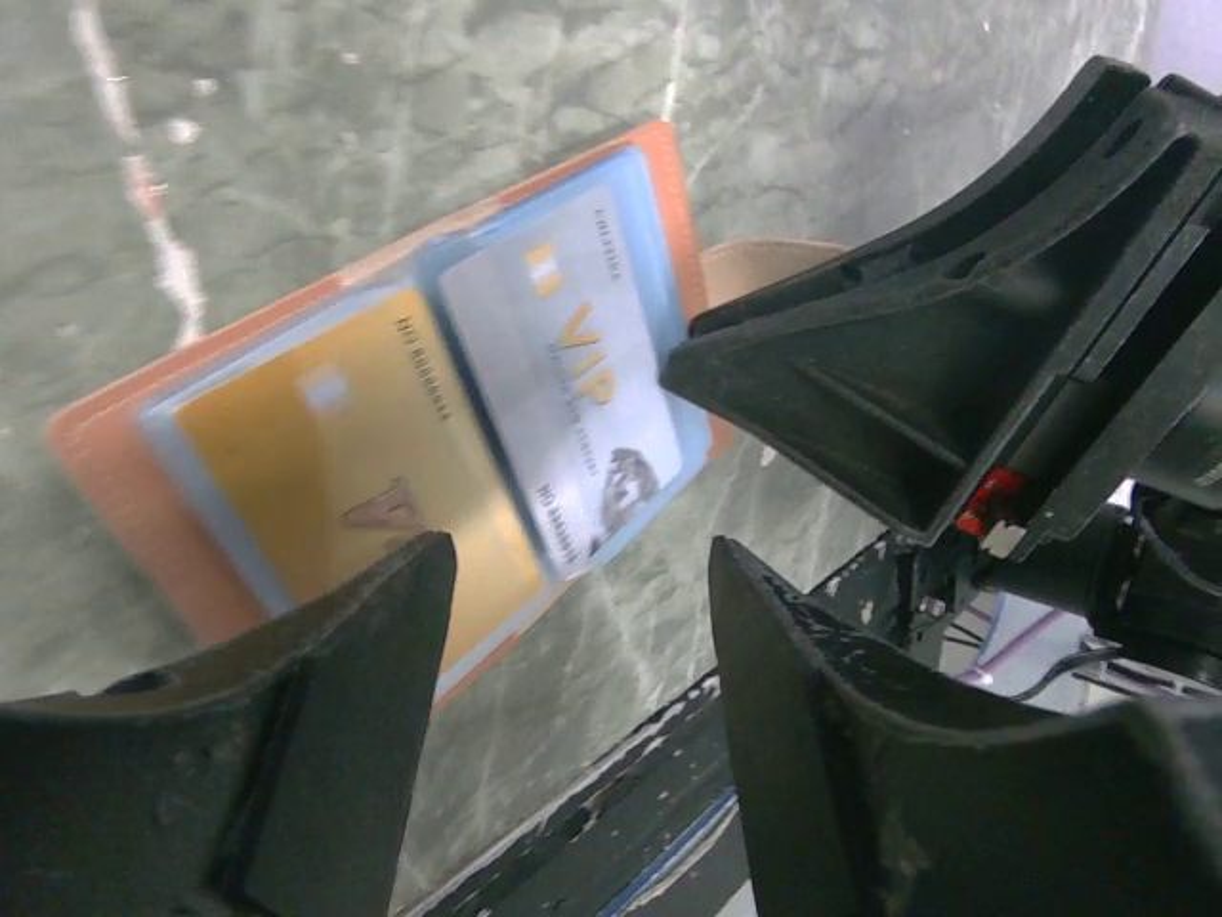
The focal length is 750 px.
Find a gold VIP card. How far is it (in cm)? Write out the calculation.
Location: (329, 447)
Endpoints: (239, 571), (480, 434)
Size in the image = √((480 - 239)² + (571 - 434)²) = 277 px
Physical size ≈ 5.7 cm
Distance from the camera = focal length · physical size / size in the image = 750 · 5.7 / 277 = 15.4 cm
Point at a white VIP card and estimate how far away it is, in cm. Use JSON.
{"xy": [545, 310], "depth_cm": 17.5}
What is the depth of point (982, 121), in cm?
33.5
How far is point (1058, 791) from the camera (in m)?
0.041
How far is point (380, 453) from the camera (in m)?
0.157
